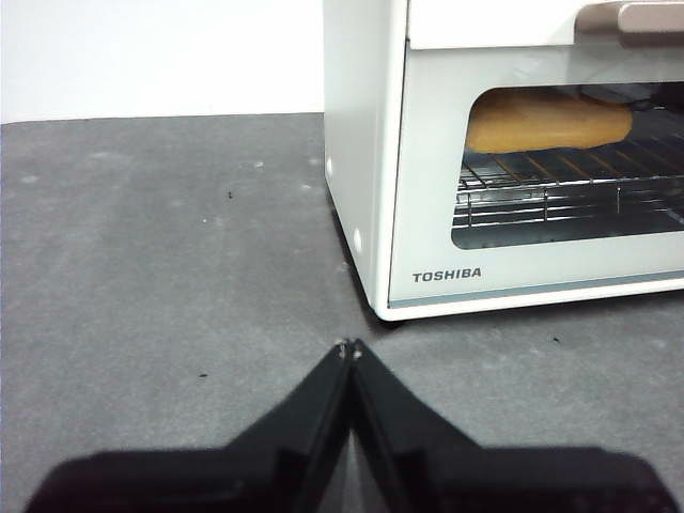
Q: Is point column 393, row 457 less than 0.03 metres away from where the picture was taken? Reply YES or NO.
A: NO
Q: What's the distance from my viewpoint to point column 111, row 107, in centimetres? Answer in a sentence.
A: Point column 111, row 107 has a depth from the camera of 67.9 centimetres.
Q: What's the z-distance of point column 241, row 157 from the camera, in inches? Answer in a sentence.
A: The distance between the lens and point column 241, row 157 is 22.3 inches.
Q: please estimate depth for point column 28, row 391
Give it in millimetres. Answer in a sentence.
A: In this image, the depth of point column 28, row 391 is roughly 273 millimetres.
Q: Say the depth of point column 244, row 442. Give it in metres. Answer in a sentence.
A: From where the picture was taken, point column 244, row 442 is about 0.080 metres away.
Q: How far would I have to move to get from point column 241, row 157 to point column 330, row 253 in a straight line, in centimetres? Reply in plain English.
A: Straight-line distance, point column 241, row 157 to point column 330, row 253: 23.5 centimetres.
